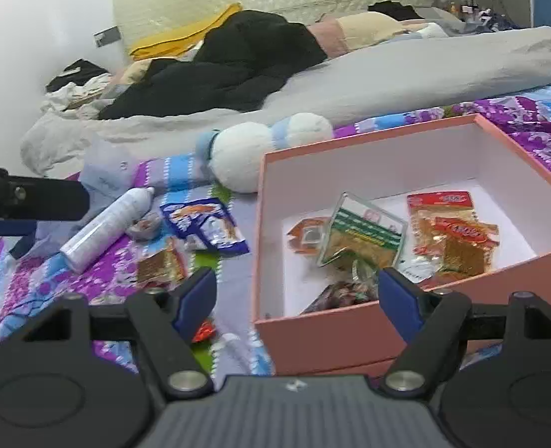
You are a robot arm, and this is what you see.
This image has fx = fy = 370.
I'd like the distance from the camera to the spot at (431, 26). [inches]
Roughly 43.3 in.
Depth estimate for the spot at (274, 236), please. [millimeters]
Roughly 503 mm.
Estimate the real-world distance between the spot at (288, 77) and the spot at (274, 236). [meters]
Roughly 0.671 m.
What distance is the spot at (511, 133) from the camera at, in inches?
Roughly 23.4 in.
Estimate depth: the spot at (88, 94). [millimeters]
Roughly 1690 mm.
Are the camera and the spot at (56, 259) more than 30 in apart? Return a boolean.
False
